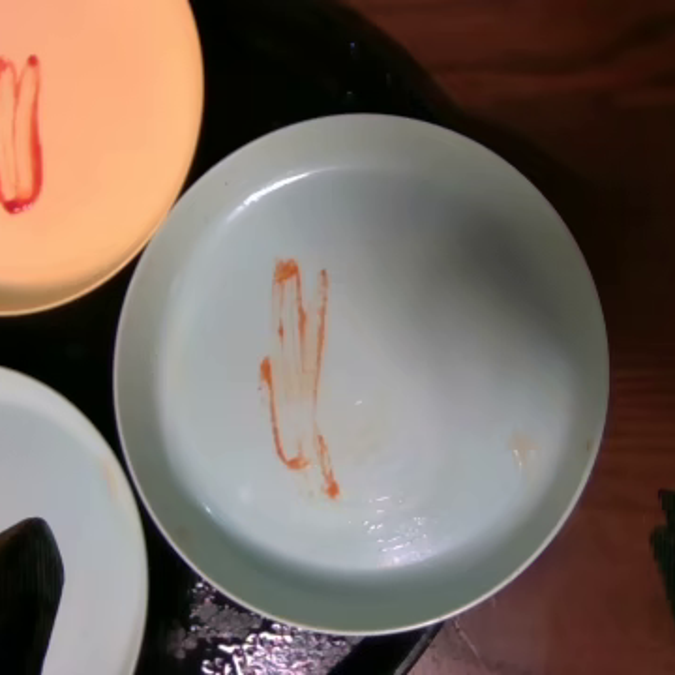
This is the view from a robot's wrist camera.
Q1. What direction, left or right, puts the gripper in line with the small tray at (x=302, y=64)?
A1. It's left for the small tray at (x=302, y=64).

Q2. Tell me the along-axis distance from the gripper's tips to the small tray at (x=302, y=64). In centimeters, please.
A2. That'd be 20.9 centimeters.

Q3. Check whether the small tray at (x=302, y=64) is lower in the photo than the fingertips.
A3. No.

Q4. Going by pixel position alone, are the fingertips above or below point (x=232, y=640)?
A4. The fingertips appear above point (x=232, y=640) in the image.

